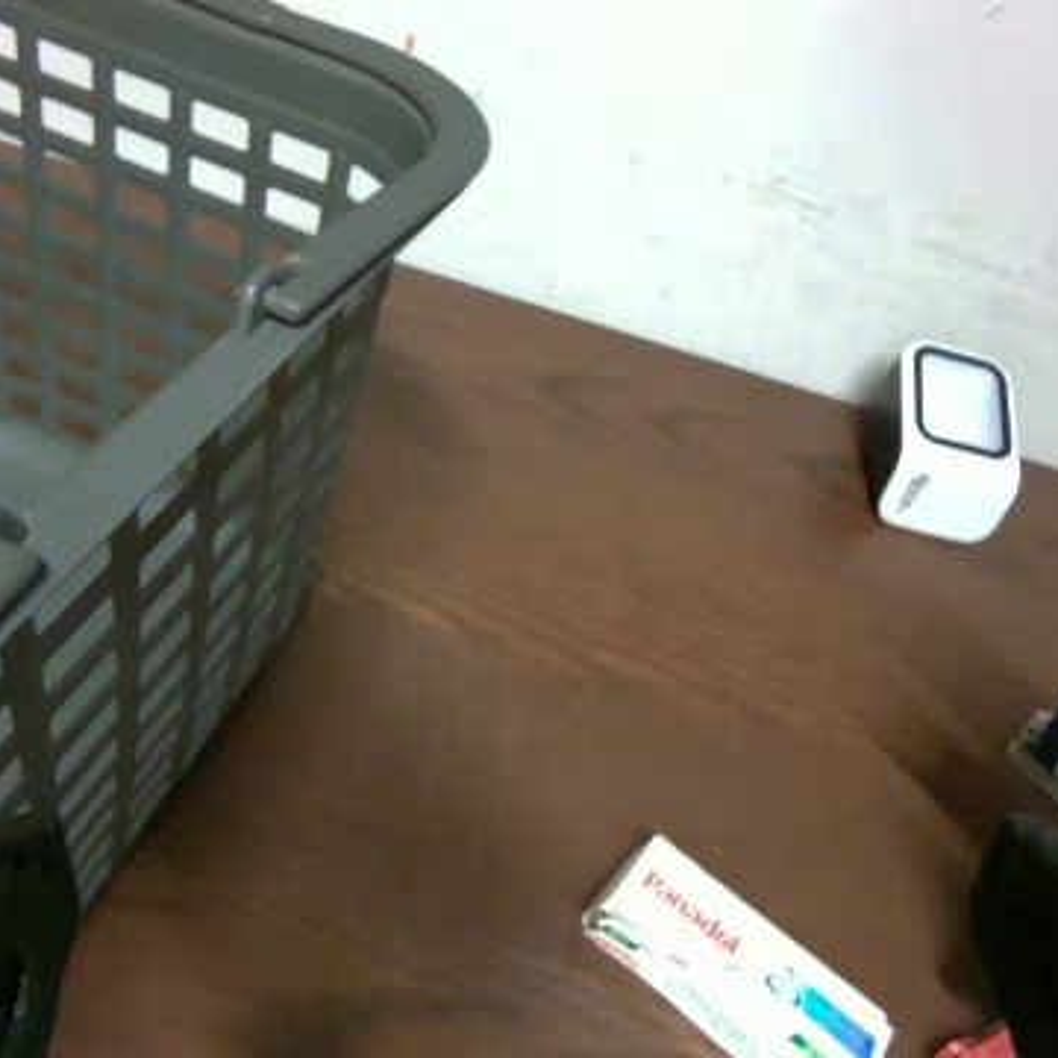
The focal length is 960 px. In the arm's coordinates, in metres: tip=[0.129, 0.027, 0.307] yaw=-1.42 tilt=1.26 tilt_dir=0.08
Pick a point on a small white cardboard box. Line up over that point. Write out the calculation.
Small white cardboard box: pixel (750, 985)
Spot straight below the gripper: below the image
Offset right in the image ≈ 0.171 m
Offset up in the image ≈ 0.106 m
Image right, in the arm's axes = (cos(yaw), sin(yaw)) = (cos(-1.42), sin(-1.42)) = (0.150, -0.989)
Image up, in the arm's axes = (-sin(yaw), cos(yaw)) = (0.989, 0.150)
Move = offset right × image right + offset up × image up = 0.171 × (0.150, -0.989) + 0.106 × (0.989, 0.150) = (0.130, -0.153) m
New position = tip + move = (0.129, 0.027) + (0.130, -0.153) = (0.259, -0.126) m
Length of the move = √(0.130² + (-0.153)²) = 0.201 m
Lined up before the move (within 0.02 m)? 0.201 ≥ 0.02, so no
